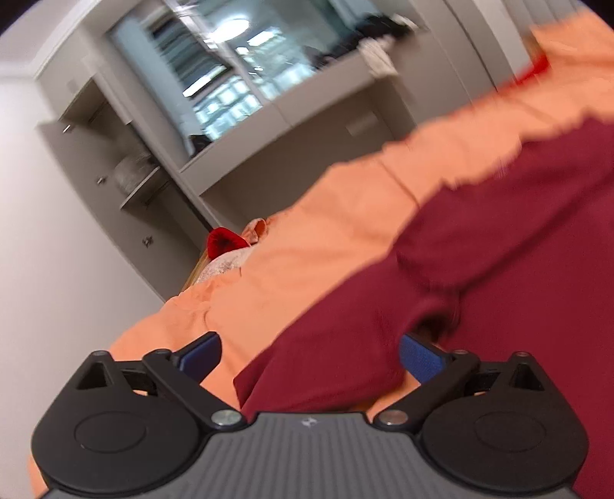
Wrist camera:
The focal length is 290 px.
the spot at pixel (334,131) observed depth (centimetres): 201.5
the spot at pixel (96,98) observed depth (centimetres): 136.1
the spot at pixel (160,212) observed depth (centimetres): 200.1
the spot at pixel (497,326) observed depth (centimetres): 17.9
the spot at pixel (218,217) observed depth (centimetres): 171.4
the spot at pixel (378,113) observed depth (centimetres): 194.3
